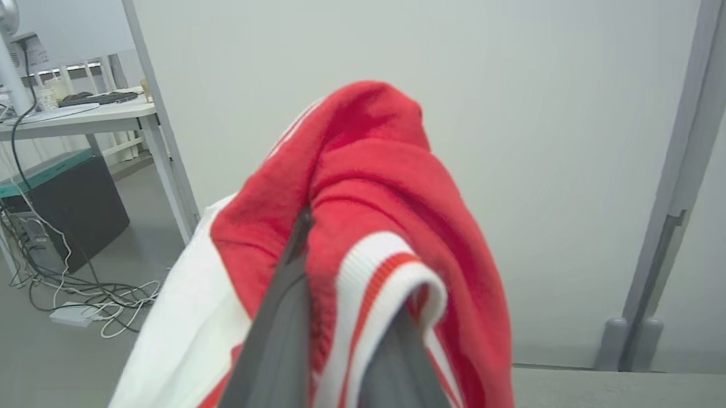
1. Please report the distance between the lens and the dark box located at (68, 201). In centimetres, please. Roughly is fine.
139
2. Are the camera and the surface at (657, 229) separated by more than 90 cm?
no
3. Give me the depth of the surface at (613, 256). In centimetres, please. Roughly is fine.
68
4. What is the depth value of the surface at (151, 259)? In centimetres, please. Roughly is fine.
150
